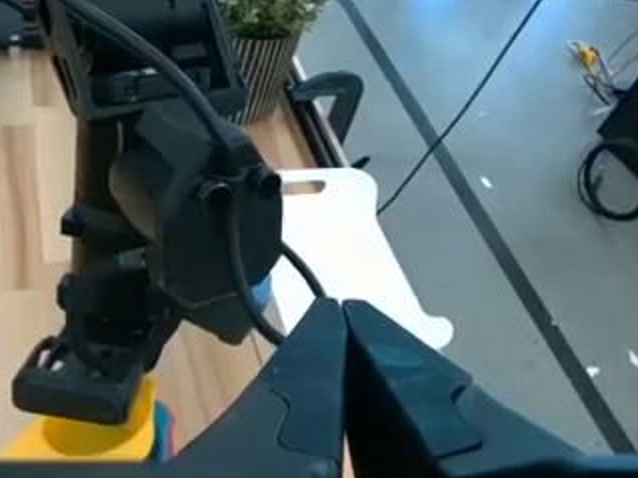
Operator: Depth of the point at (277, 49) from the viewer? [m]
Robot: 0.67 metres.
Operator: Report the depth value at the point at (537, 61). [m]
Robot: 3.02 metres.
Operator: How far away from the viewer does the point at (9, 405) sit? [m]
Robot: 0.46 metres.
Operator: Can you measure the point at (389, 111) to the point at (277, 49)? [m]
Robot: 1.78 metres.
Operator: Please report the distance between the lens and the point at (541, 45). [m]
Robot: 3.14 metres.
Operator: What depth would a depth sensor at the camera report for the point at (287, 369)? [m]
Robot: 0.08 metres.
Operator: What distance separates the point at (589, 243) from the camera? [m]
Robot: 2.22 metres.
